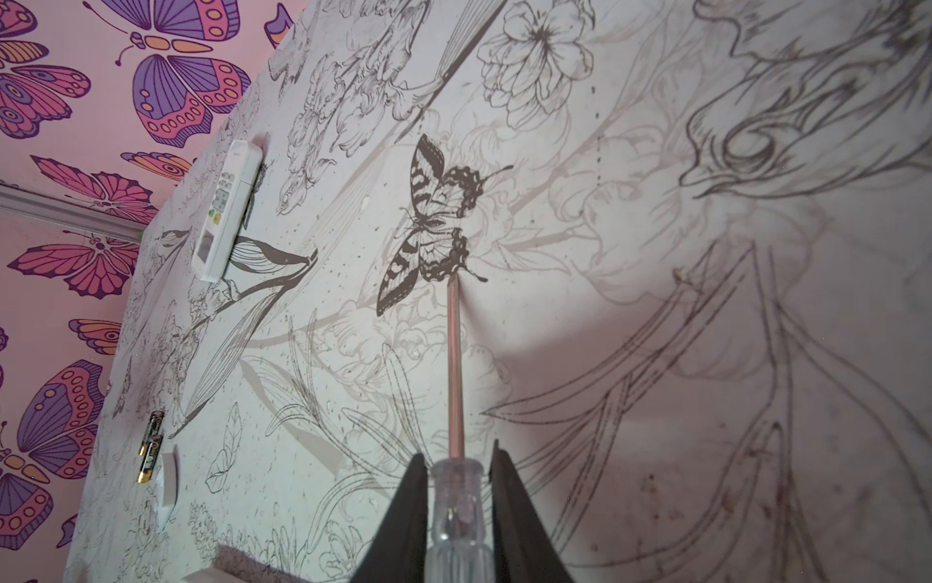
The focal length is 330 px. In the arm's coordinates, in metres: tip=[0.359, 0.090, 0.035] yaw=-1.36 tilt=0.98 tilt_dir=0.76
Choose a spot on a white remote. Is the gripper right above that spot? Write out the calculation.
White remote: pixel (244, 156)
Going straight down, the gripper lands at: (500, 458)
Offset right in the image ≈ -0.246 m
Offset up in the image ≈ 0.219 m
Image right, in the arm's axes = (cos(yaw), sin(yaw)) = (cos(-1.36), sin(-1.36)) = (0.209, -0.978)
Image up, in the arm's axes = (-sin(yaw), cos(yaw)) = (0.978, 0.209)
Move = offset right × image right + offset up × image up = -0.246 × (0.209, -0.978) + 0.219 × (0.978, 0.209) = (0.163, 0.286) m
Target = tip + move = (0.359, 0.090) + (0.163, 0.286) = (0.522, 0.376) m
Distance to move = √(0.163² + 0.286²) = 0.329 m
Lined up (within 0.02 m)? 0.329 ≥ 0.02, so no
